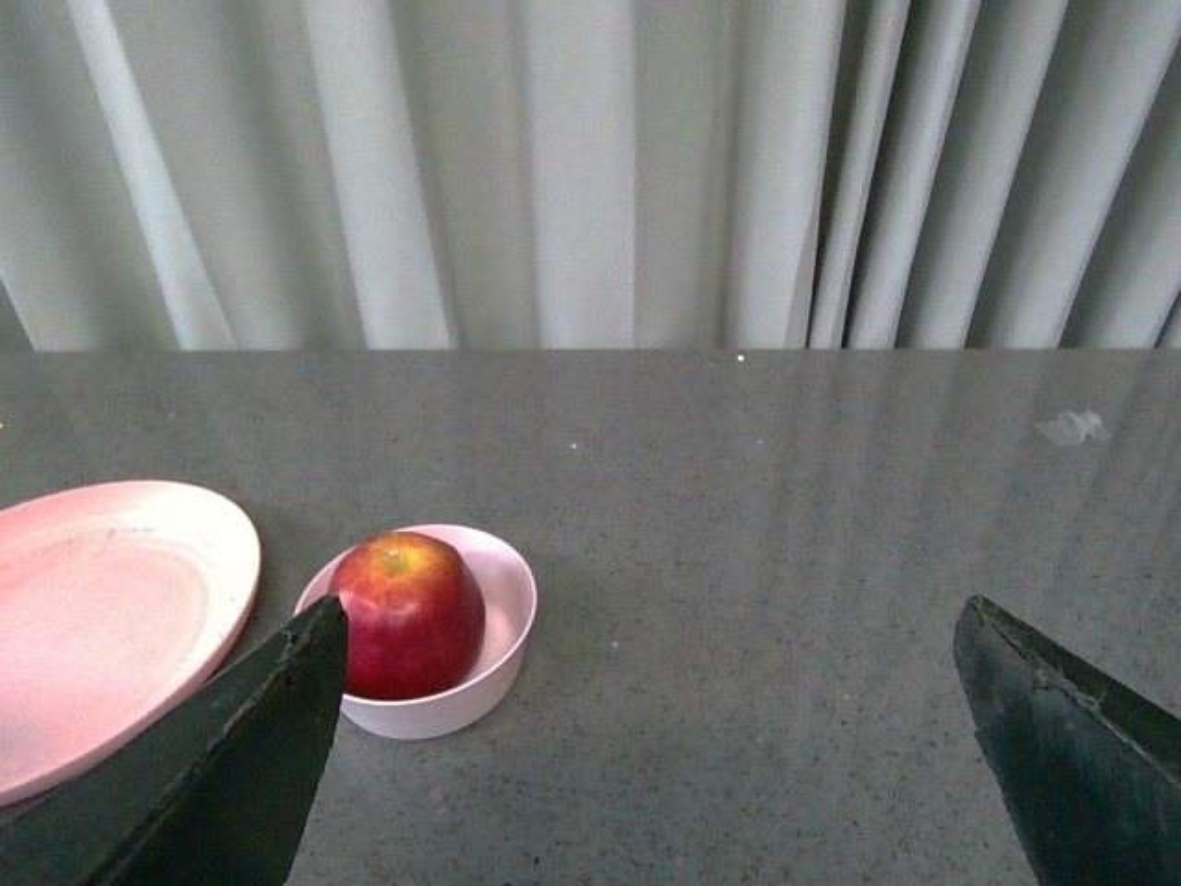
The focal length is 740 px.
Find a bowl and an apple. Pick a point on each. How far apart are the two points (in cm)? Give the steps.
Bowl: pixel (502, 573), depth: about 40.0 cm
Apple: pixel (408, 591), depth: about 33.7 cm
Difference across the image: about 3.6 cm
Depth difference = 40.0 - 33.7 = 6.3 cm
Distance = sqrt(difference across the image^2 + depth difference^2) = sqrt(3.6^2 + 6.3^2) = 7.3 cm
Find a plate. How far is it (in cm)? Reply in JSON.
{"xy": [130, 580], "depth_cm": 44.4}
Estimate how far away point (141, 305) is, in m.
0.739
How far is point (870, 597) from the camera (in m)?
0.432
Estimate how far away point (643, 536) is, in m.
0.479
